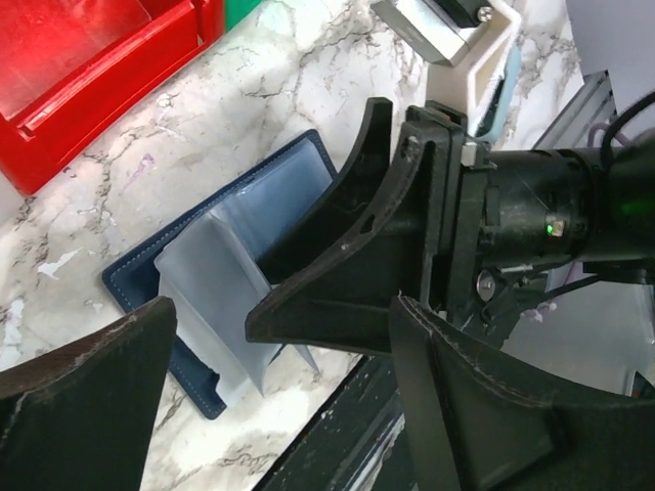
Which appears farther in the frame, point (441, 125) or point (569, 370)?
point (569, 370)

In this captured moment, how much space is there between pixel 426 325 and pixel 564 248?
0.406 ft

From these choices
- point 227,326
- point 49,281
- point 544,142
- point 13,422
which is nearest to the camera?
point 13,422

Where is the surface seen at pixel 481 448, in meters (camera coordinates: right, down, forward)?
(0.027, 0.035, 0.077)

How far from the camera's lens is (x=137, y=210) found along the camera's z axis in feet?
0.716

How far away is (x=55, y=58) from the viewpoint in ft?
0.627

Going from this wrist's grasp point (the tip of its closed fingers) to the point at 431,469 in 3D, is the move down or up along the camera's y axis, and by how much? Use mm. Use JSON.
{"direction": "down", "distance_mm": 32}

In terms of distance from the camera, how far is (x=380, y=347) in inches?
7.94

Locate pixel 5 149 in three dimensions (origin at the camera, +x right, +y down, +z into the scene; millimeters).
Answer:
(-106, -32, 140)

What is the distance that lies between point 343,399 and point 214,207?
0.167 meters

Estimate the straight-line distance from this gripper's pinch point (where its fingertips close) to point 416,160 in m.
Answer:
0.071

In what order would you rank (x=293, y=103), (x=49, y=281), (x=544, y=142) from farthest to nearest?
(x=544, y=142) > (x=293, y=103) > (x=49, y=281)

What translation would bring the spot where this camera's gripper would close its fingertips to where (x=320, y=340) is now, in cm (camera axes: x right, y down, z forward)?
(1.2, 2.3, 5.6)

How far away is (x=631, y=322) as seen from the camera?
2.347ft

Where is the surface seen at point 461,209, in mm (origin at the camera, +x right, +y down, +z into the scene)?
(52, -14, 176)

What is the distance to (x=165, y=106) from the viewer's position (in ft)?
0.745

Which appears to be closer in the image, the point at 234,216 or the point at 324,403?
the point at 234,216

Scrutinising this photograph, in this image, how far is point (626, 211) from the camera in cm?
18.2

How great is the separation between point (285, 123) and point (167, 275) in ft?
0.397

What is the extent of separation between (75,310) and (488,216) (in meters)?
0.190

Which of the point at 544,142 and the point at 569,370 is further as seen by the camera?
the point at 569,370

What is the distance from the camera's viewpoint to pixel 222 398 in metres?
0.248

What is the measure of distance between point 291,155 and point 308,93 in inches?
1.86

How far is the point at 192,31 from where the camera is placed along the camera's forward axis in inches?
7.74

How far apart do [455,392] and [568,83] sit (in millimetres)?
586

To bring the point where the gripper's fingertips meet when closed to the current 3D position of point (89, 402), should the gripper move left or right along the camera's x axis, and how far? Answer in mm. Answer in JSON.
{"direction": "left", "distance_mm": 32}

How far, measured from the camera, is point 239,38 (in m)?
0.255
